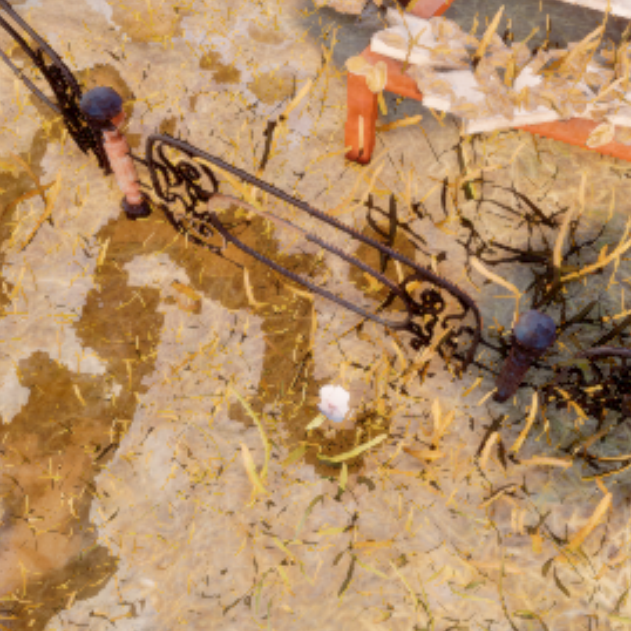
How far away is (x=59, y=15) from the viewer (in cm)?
449

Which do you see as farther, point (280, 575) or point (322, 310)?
point (322, 310)

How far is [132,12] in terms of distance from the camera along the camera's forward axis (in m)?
4.41

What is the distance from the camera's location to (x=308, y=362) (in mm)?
3410

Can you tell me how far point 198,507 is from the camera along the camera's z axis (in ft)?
10.4

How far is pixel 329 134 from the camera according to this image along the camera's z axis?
4.16m

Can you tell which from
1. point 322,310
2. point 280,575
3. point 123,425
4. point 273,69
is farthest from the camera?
point 273,69

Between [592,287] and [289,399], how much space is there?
1.54m

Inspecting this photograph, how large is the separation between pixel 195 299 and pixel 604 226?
198 cm

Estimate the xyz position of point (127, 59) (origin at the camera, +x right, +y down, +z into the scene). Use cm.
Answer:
(-102, -146, 434)

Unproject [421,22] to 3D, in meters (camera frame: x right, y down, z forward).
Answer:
(0.51, -1.41, 3.42)

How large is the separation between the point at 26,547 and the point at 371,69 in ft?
7.79

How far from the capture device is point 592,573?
2.89 m

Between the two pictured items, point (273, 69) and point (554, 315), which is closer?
point (554, 315)

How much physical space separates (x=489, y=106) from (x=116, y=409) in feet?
6.77

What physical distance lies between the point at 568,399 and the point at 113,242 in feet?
7.40

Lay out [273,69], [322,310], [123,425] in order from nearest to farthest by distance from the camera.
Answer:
[123,425], [322,310], [273,69]

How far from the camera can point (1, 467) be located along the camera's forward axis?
3311mm

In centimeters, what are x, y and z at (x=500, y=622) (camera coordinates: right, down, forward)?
(71, 112, 285)

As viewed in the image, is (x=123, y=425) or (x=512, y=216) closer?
(x=123, y=425)

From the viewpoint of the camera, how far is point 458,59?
3.31 metres

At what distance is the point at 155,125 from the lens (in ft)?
13.6

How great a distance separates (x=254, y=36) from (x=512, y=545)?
3.19 meters
